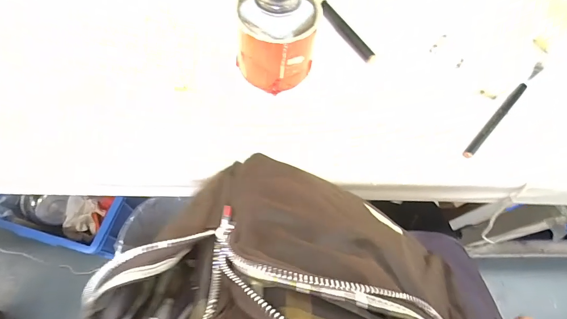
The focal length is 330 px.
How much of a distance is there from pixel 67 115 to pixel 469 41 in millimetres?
559

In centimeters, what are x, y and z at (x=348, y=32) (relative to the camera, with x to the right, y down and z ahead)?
(7.4, -14.5, 37.0)

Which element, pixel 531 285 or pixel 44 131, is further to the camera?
pixel 531 285

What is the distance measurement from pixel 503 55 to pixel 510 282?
4.263 feet

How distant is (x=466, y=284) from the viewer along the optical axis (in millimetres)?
467

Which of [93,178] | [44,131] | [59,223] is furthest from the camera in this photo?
[59,223]

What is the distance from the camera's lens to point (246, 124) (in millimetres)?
559

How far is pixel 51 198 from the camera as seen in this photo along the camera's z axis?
90.9cm

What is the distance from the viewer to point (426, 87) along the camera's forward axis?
0.385 meters

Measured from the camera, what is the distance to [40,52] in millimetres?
447

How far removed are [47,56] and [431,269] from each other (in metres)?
0.542

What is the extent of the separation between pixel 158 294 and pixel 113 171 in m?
0.389

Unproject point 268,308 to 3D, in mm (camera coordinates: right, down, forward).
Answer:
(-7, 67, 149)

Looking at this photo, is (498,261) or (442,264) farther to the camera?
(498,261)

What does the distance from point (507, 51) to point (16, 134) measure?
0.646 meters

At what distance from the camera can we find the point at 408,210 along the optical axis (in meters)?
0.517

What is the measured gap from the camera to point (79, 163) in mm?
534

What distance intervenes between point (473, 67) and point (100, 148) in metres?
0.544

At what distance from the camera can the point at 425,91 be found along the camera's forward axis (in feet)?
1.274

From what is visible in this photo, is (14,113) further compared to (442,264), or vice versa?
(14,113)

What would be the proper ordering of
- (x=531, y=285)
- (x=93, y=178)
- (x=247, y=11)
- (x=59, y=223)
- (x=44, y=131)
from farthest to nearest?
(x=531, y=285), (x=59, y=223), (x=93, y=178), (x=44, y=131), (x=247, y=11)

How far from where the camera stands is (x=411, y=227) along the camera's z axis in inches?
20.48

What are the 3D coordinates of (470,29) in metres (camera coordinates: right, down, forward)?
(0.213, -0.149, 0.372)
